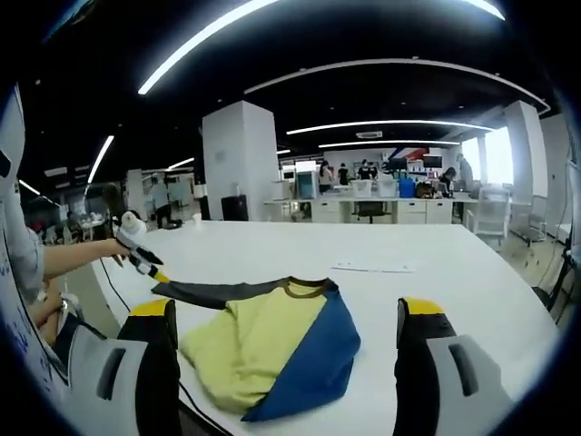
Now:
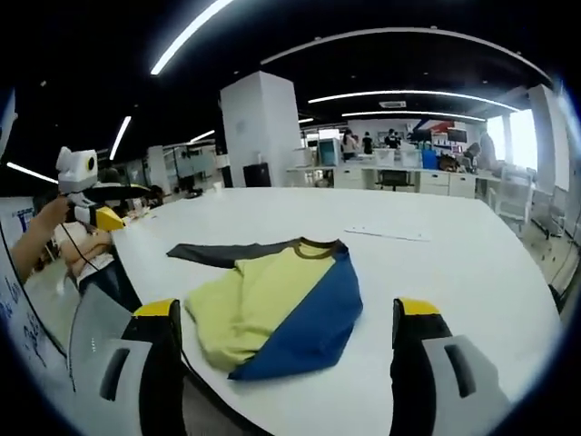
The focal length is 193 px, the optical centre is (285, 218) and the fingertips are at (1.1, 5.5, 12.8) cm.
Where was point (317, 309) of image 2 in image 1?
[317, 348]
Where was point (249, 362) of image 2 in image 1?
[260, 404]
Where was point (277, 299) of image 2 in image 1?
[276, 341]
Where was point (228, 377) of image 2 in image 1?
[241, 419]
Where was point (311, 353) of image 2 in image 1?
[319, 389]
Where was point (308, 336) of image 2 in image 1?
[313, 374]
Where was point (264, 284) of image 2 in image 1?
[261, 326]
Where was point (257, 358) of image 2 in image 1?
[268, 399]
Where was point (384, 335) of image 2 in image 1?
[383, 366]
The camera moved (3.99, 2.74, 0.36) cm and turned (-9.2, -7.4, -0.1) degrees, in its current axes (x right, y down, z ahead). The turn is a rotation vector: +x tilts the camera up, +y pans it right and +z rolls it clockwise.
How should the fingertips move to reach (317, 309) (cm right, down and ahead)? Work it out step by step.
In image 1: (317, 348)
Lens distortion: too large to triangulate
Depth by eye ≈ 29.4 cm
Right of the camera ≈ 5.3 cm
Down from the camera ≈ 15.1 cm
Offset = (right, down, depth) - fingertips = (5.3, 15.1, 29.4) - (1.1, 5.5, 12.8) = (4.2, 9.6, 16.6) cm
Between the fingers? no
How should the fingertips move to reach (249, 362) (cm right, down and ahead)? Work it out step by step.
In image 1: (260, 404)
Lens distortion: significant, but it mostly cancels in the depth
Corrected for the turn = (260, 404) rotated by (9.2, 7.4, 0.1) degrees = (286, 351)
Disparity in x = 286 - 249 = 37 px
Pixels from centre = 286 - 285 = 1 px
Depth = (focal length * move right - pixels from centre * move ahead) / disparity = (193 * 3.99 - 1 * 0.36) / 37 = (770.07 - 0.36) / 37 = 769.71 / 37 = 20.8 cm
Right of the camera ≈ -5.0 cm
Down from the camera ≈ 19.9 cm
Offset = (right, down, depth) - fingertips = (-5.0, 19.9, 20.8) - (1.1, 5.5, 12.8) = (-6.1, 14.4, 8.0) cm
Between the fingers? no
